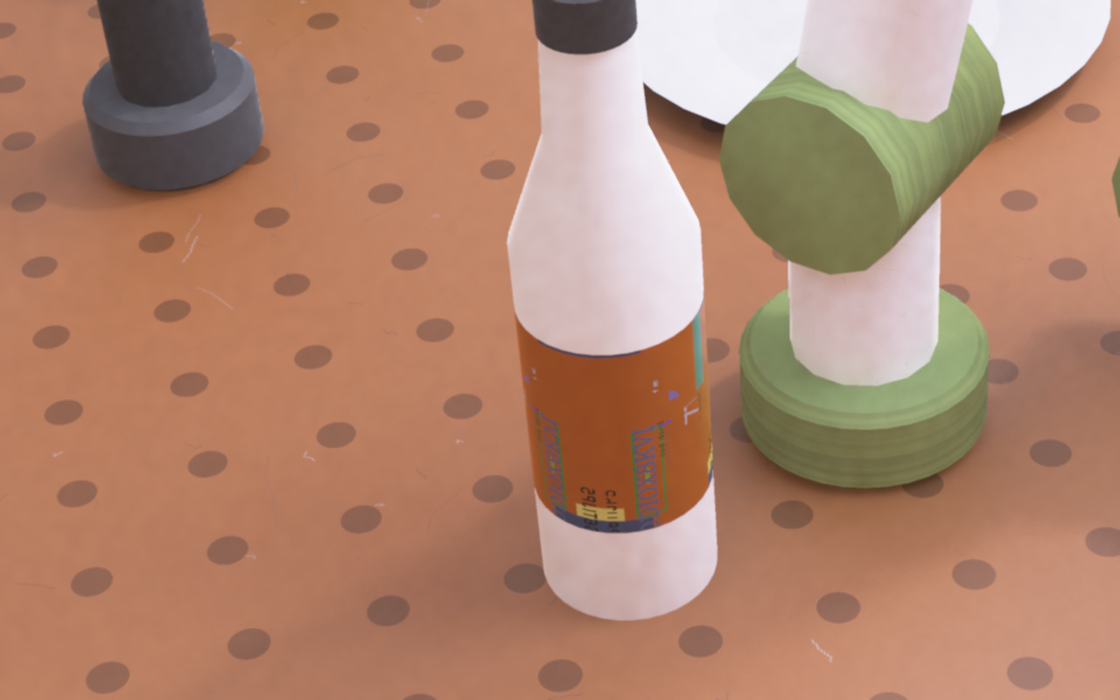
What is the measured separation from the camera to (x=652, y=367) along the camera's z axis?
783 mm

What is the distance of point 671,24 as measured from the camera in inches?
43.95

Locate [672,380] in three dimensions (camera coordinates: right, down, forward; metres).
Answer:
(0.035, 0.009, 0.791)

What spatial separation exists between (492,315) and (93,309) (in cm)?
16.1

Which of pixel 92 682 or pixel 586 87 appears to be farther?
pixel 92 682

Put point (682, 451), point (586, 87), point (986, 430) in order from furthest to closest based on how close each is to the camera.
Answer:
point (986, 430), point (682, 451), point (586, 87)

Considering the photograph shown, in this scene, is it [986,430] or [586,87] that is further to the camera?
[986,430]

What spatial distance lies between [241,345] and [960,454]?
0.281 m

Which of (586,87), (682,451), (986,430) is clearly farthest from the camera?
(986,430)

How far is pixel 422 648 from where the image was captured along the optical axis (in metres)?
0.846

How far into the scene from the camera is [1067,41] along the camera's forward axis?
1078 mm

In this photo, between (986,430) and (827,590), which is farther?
(986,430)

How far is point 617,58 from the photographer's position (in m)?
0.730

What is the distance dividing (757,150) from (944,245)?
0.193 metres

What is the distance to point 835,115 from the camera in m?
0.796

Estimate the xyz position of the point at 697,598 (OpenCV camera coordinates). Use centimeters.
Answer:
(4.6, 8.4, 85.4)

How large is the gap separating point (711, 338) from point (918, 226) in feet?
0.453

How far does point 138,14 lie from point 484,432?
23.8cm

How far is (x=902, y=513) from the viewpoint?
2.882 ft

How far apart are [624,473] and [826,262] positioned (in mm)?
100

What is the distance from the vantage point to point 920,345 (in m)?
0.877

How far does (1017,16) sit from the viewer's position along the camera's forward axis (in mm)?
1107

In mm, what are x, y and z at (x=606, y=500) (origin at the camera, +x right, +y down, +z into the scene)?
(15, 49, 815)
